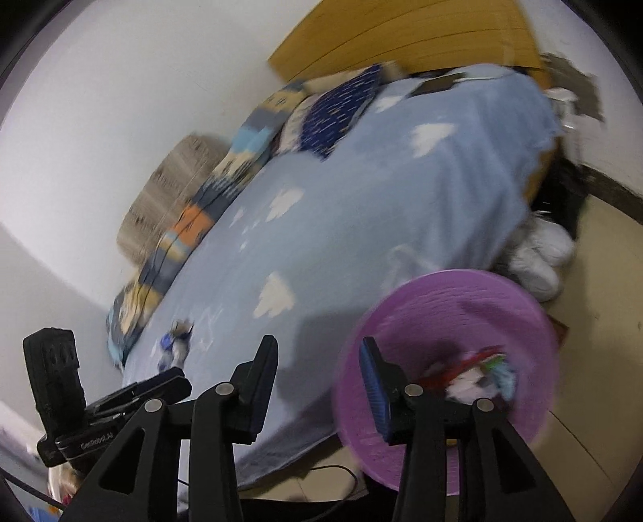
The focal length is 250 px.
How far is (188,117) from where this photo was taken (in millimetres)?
1007

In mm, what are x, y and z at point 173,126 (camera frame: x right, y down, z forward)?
(-791, -829, 995)

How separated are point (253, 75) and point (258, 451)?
5.332 feet

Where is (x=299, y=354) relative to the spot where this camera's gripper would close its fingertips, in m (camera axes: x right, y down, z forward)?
(-0.025, 0.065, 0.182)

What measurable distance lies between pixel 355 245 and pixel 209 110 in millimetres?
1300

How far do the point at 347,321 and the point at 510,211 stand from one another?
284mm

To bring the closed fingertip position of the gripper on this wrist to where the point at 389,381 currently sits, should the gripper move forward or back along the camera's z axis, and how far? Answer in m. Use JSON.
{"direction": "back", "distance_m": 0.045}

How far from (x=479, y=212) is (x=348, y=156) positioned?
325mm

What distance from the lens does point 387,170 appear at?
1.208 feet

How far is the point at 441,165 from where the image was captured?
0.29 meters

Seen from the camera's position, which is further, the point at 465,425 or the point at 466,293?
the point at 466,293

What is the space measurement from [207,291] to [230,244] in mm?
163

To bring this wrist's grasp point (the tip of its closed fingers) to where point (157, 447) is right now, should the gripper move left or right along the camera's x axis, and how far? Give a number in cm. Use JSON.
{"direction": "left", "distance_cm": 4.9}

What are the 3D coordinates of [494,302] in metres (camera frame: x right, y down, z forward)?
(0.177, 0.026, 0.200)

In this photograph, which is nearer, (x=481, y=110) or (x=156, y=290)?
(x=481, y=110)

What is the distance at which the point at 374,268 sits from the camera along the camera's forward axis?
0.30 metres

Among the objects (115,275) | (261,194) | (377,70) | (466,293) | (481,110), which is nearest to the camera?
(466,293)

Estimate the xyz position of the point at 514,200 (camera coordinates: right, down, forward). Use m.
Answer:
(0.284, -0.110, 0.258)

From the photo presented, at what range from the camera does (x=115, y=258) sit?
1.16 metres

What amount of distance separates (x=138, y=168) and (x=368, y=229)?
1.38m

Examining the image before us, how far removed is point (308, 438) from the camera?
0.33 meters

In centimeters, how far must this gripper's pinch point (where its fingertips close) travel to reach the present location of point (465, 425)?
8.5

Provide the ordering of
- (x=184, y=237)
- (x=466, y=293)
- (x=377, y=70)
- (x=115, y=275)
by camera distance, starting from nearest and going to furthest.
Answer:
(x=466, y=293), (x=377, y=70), (x=184, y=237), (x=115, y=275)

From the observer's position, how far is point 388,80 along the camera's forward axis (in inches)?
21.02

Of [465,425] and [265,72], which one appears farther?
[265,72]

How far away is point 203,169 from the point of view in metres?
1.03

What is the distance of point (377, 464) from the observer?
17.3cm
